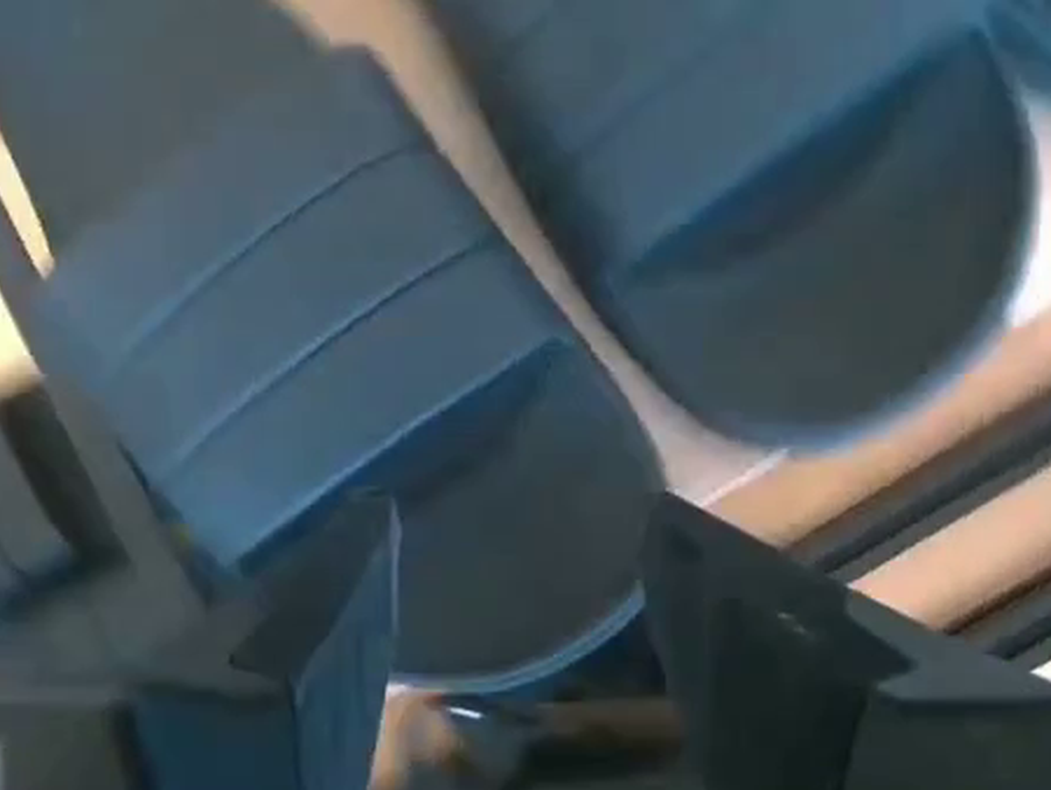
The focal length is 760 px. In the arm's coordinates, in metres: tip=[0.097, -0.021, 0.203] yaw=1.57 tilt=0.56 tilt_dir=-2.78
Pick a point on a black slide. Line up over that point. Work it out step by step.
Black slide: at (764, 148)
Spot straight below the gripper: (539, 543)
Error right in the image: about 0.045 m
Error up in the image: about 0.071 m
Image right, in the arm's axes = (cos(yaw), sin(yaw)) = (cos(1.57), sin(1.57)) = (0.001, 1.000)
Image up, in the arm's axes = (-sin(yaw), cos(yaw)) = (-1.000, 0.001)
Move = error right * image right + error up * image up = 0.045 * (0.001, 1.000) + 0.071 * (-1.000, 0.001) = (-0.071, 0.045) m
New position = tip + move = (0.097, -0.021) + (-0.071, 0.045) = (0.026, 0.024) m
Length of the move = sqrt((-0.071)^2 + 0.045^2) = 0.084 m
Already lined up (within 0.02 m)? 0.084 >= 0.02, so no
